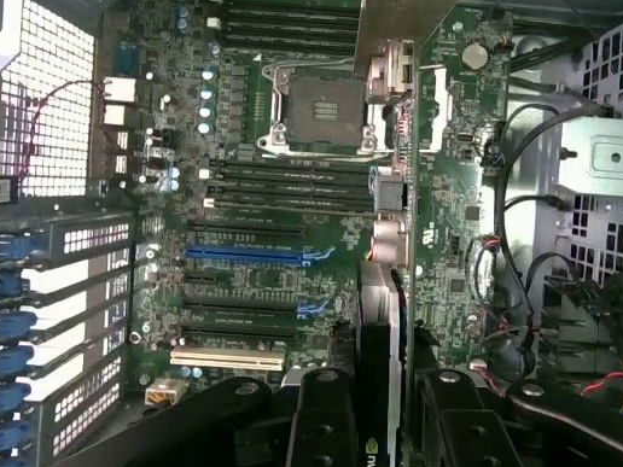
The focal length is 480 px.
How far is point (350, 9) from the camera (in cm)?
36.8
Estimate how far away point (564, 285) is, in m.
0.312
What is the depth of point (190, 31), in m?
0.368
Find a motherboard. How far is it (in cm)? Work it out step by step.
Position in the image: (274, 177)
Edge pixels: (120, 186), (492, 206)
Size in the image = √((492 − 120)² + (206 − 186)²) = 373 px
Real size ≈ 28.9 cm
Distance = focal length × real size / size in the image = 480 × 28.9 / 373 = 37.2 cm
